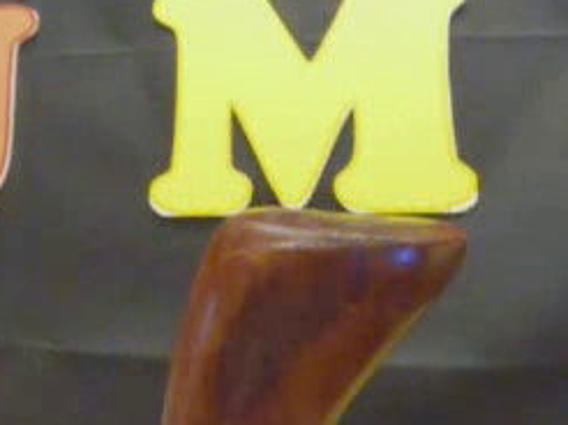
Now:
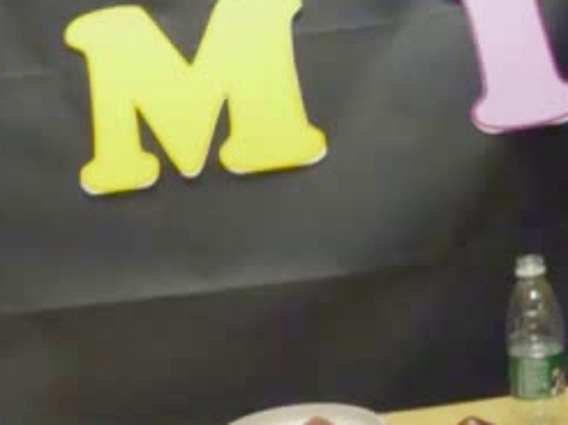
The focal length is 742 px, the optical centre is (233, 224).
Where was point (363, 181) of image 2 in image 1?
[520, 244]
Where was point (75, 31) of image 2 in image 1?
[166, 3]
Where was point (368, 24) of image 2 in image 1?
[551, 34]
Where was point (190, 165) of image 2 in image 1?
[294, 193]
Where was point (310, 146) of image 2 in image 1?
[456, 189]
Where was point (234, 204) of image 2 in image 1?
[344, 254]
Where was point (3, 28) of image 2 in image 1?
out of view
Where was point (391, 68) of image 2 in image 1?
out of view
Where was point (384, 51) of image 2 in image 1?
out of view
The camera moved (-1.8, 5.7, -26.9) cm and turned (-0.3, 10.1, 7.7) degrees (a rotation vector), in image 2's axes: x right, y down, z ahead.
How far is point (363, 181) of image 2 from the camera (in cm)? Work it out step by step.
Same point in image 1: (520, 244)
Lens distortion: too large to triangulate
Depth by eye ≈ 101.3 cm
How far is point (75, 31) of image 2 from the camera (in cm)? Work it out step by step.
Same point in image 1: (166, 3)
Lens distortion: too large to triangulate
Depth by eye ≈ 104.2 cm
